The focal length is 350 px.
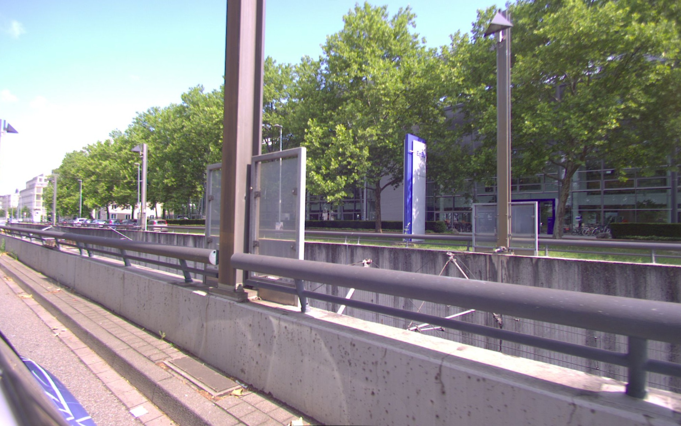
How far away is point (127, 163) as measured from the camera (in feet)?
183

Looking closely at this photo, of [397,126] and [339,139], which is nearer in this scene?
[397,126]

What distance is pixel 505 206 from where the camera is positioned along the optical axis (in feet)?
134

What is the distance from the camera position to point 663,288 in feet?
22.7

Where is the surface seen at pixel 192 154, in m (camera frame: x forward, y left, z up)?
(42.93, 17.31, 6.71)

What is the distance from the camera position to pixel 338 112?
8.73 ft

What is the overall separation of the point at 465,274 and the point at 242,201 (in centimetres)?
3367

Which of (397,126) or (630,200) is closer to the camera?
(397,126)

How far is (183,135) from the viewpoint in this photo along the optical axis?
45030mm

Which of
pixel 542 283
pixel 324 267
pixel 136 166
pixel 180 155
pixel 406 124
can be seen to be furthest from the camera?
pixel 136 166

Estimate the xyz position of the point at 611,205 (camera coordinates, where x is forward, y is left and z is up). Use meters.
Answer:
(40.19, -31.41, 0.73)

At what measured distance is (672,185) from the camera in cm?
3221

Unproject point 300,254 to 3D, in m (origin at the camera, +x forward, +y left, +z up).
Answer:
(13.84, 1.36, -1.62)

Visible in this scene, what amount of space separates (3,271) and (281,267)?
27.6ft

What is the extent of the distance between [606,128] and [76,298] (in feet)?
60.5

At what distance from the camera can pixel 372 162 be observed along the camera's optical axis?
96.9 inches

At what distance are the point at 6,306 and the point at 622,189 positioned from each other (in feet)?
145

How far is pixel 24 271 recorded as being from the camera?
915 centimetres

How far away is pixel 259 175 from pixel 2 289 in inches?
1014

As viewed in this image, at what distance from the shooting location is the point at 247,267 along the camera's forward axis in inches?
639

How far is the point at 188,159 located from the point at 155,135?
1290cm

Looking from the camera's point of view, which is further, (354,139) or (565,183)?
(565,183)

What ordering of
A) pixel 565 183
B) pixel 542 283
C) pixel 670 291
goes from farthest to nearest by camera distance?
pixel 565 183
pixel 542 283
pixel 670 291
